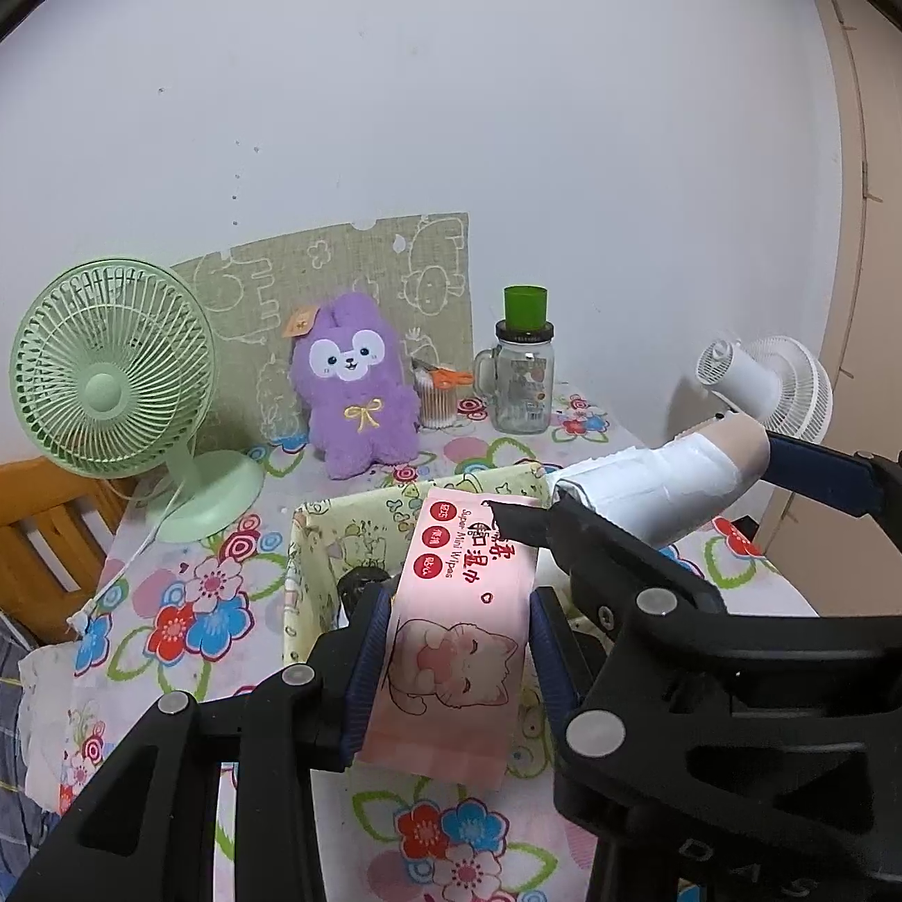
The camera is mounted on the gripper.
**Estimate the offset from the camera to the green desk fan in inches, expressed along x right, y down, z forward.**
(-11.2, -3.2, 10.6)

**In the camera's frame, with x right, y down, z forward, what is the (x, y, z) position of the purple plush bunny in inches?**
(-4.5, -4.0, 18.5)

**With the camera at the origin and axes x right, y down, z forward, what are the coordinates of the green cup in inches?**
(3.3, -8.2, 18.3)

